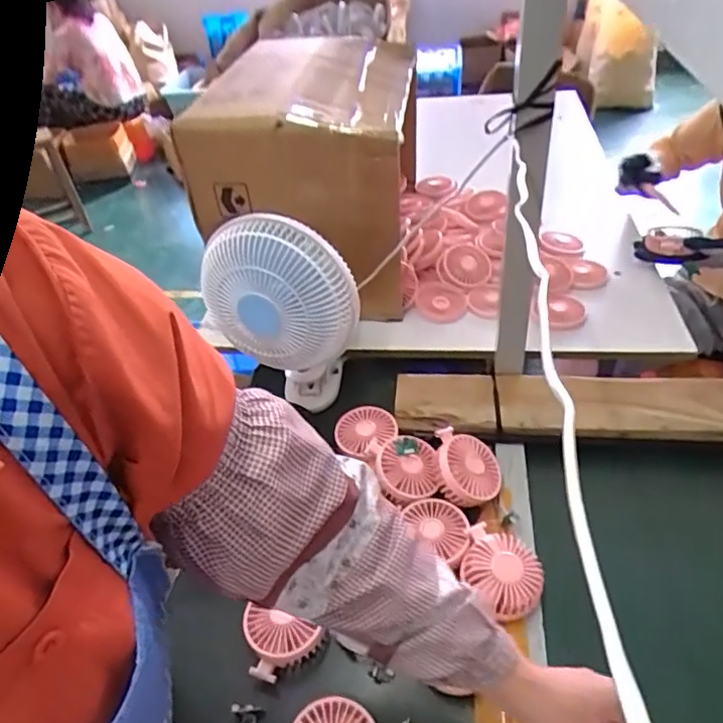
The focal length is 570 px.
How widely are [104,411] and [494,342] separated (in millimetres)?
774

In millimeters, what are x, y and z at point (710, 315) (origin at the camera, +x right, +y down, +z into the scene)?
(761, -100, 1248)

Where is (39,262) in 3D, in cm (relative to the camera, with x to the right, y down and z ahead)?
(-12.2, -3.8, 21.7)

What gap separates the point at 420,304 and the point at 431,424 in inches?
10.51

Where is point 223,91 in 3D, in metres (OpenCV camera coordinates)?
(-0.207, -0.405, 0.856)

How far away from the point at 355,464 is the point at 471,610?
142 mm

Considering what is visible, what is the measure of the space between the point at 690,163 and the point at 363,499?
1.359m

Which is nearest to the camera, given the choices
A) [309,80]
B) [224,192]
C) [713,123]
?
[224,192]

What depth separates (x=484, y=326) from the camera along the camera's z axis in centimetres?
98.0

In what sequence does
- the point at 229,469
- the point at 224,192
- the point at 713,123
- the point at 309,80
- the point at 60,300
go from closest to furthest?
the point at 60,300
the point at 229,469
the point at 224,192
the point at 309,80
the point at 713,123

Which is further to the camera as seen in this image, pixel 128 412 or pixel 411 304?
pixel 411 304

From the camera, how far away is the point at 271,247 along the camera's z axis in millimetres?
678

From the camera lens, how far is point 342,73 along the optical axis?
985mm

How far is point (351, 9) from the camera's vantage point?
1348 millimetres

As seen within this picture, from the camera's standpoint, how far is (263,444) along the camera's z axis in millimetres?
334

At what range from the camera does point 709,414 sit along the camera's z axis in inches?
31.15

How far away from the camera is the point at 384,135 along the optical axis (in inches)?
30.48

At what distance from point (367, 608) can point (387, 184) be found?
609 millimetres

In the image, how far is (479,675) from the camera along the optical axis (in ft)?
1.402

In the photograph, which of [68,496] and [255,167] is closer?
[68,496]

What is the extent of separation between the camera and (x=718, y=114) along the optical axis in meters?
1.116

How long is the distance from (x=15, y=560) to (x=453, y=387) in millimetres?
705
